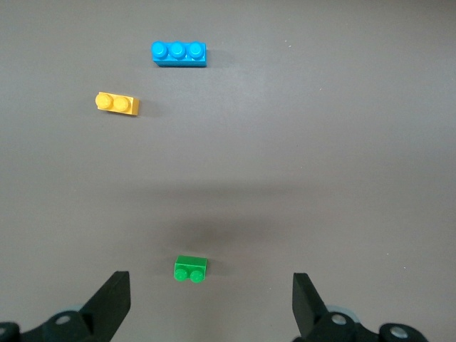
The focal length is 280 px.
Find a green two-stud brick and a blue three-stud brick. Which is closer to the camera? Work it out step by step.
Green two-stud brick: at (191, 268), depth ≈ 56.0 cm
Blue three-stud brick: at (179, 52), depth ≈ 46.9 cm
Compare the depths: 46.9 < 56.0
Closer: blue three-stud brick
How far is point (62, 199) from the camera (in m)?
0.563
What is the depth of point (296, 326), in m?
0.623
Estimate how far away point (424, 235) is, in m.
0.592
